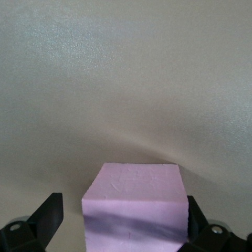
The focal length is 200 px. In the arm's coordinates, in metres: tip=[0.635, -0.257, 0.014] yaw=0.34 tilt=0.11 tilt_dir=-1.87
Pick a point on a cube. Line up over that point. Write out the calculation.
Cube: pixel (134, 194)
Spot straight below the gripper: (122, 205)
Error right in the image ≈ 0.013 m
Error up in the image ≈ 0.028 m
Image right, in the arm's axes = (cos(yaw), sin(yaw)) = (cos(0.34), sin(0.34)) = (0.943, 0.333)
Image up, in the arm's axes = (-sin(yaw), cos(yaw)) = (-0.333, 0.943)
Move = error right * image right + error up * image up = 0.013 * (0.943, 0.333) + 0.028 * (-0.333, 0.943) = (0.003, 0.031) m
Goal = tip + move = (0.635, -0.257) + (0.003, 0.031) = (0.638, -0.226) m
Length of the move = sqrt(0.003^2 + 0.031^2) = 0.031 m
Lined up to begin with (within 0.02 m)? 0.031 >= 0.02, so no
